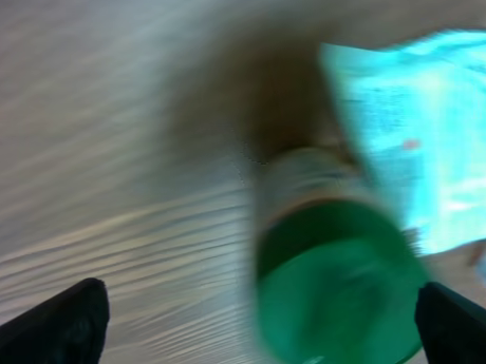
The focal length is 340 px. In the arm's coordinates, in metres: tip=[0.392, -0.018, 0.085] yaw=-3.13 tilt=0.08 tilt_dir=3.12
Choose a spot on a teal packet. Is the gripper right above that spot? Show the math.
Teal packet: pixel (429, 95)
Spot straight below the gripper: (260, 254)
Offset right in the image ≈ 0.078 m
Offset up in the image ≈ 0.039 m
Image right, in the arm's axes = (cos(yaw), sin(yaw)) = (cos(-3.13), sin(-3.13)) = (-1.000, -0.012)
Image up, in the arm's axes = (-sin(yaw), cos(yaw)) = (0.012, -1.000)
Move = offset right · image right + offset up · image up = 0.078 · (-1.000, -0.012) + 0.039 · (0.012, -1.000) = (-0.078, -0.040) m
New position = tip + move = (0.392, -0.018) + (-0.078, -0.040) = (0.314, -0.058) m
Distance to move = √((-0.078)² + (-0.040)²) = 0.088 m
Lined up (within 0.02 m)? 0.088 ≥ 0.02, so no
